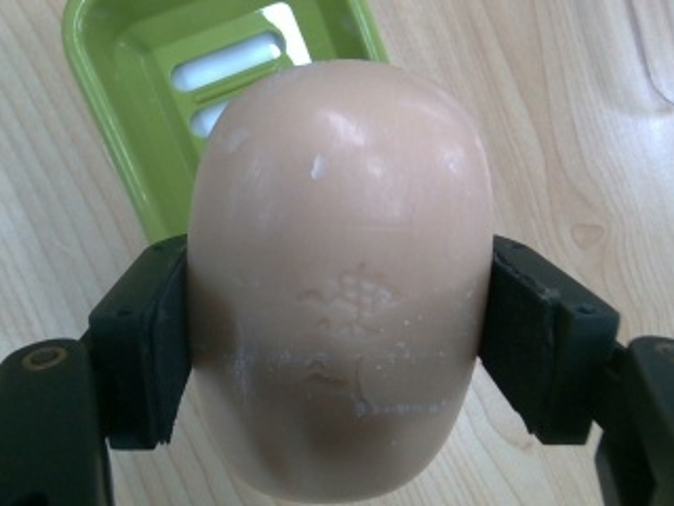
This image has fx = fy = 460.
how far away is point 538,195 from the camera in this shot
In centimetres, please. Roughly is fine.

Roughly 20 cm from the viewpoint.

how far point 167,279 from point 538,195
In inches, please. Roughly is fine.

I get 7 in.

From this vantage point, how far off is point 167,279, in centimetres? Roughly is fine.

Roughly 8 cm.

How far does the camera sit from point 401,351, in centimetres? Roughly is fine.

That's 8 cm.

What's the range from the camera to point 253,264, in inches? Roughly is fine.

The depth is 3 in.

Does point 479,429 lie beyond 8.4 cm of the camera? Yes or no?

Yes

